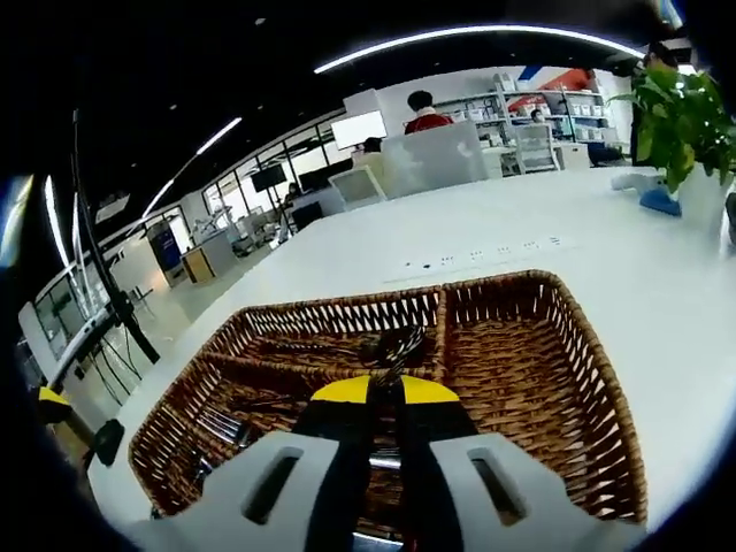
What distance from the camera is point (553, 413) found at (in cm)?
11.3

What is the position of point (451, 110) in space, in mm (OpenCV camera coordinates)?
(1250, -2811, 3477)

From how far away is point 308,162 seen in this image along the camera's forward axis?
4.757 m

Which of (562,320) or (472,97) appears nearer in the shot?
(562,320)

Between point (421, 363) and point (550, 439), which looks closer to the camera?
point (550, 439)

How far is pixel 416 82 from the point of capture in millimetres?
3387

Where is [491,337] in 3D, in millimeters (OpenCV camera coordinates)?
(110, 66, 216)

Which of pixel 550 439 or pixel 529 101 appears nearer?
pixel 550 439

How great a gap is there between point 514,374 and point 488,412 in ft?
0.136

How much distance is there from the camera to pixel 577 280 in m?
0.217

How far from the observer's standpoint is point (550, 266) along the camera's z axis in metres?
0.275

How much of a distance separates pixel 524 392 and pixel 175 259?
6884 mm

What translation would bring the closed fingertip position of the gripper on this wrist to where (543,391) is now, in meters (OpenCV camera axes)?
(0.111, 0.035, 0.007)

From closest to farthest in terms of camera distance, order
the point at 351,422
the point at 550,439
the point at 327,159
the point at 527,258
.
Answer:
1. the point at 351,422
2. the point at 550,439
3. the point at 527,258
4. the point at 327,159

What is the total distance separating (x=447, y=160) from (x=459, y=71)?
390.5cm

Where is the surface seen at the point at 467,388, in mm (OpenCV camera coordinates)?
(72, 98, 176)

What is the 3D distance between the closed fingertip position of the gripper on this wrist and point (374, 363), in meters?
0.110

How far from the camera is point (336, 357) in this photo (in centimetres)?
25.6

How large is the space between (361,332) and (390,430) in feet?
0.425

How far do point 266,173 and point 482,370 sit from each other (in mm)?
5101

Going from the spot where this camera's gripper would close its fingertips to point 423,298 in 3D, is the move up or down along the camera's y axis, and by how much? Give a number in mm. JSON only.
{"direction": "up", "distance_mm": 27}

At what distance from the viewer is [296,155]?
15.484 ft

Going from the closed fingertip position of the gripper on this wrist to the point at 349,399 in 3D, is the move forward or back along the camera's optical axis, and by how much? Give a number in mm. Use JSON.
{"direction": "back", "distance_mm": 35}

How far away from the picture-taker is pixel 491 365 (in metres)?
0.187

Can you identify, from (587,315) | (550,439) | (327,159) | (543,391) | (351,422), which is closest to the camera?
(351,422)

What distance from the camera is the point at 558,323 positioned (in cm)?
18.1

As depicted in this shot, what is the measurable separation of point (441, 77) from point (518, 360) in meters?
4.770
